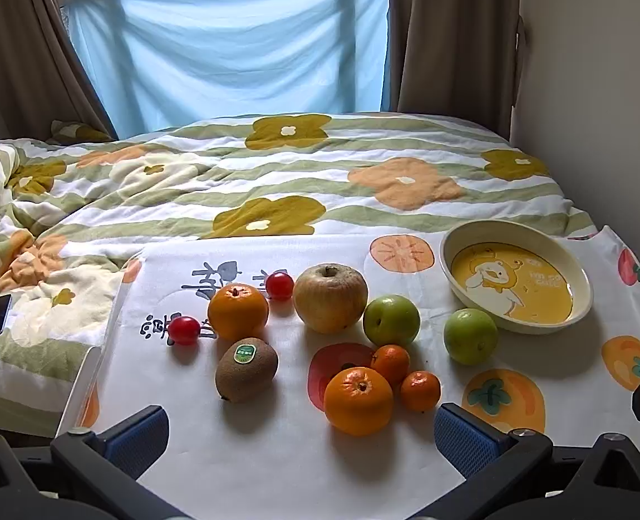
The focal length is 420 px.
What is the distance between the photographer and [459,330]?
0.363 m

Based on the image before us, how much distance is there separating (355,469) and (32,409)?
0.636 meters

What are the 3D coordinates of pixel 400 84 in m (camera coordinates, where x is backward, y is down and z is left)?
(-1.531, -0.706, -0.323)

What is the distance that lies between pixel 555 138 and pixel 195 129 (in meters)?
1.250

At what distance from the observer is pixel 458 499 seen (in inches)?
2.53

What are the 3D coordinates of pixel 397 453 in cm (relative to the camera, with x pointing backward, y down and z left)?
(-30.8, 15.6, -6.5)

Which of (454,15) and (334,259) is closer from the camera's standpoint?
(334,259)

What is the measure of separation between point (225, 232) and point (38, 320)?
17.37 inches

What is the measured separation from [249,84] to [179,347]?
4.810 ft

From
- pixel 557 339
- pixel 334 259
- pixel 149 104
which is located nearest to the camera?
pixel 557 339

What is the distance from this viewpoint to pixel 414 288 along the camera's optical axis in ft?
1.530

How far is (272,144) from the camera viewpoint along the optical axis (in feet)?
4.127

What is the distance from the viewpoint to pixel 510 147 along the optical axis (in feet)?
4.242

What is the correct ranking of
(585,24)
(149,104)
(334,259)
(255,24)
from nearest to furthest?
(334,259)
(585,24)
(255,24)
(149,104)

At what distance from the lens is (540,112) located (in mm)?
1310

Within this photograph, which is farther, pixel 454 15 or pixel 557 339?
pixel 454 15

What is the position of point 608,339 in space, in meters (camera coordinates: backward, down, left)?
(-0.397, 0.081, -0.342)

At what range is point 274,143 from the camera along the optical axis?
125.8 cm

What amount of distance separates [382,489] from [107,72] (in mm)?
1811

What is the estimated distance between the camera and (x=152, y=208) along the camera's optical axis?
39.36 inches

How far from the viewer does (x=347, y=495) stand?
0.916 ft

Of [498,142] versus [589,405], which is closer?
[589,405]

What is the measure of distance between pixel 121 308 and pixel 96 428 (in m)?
0.159
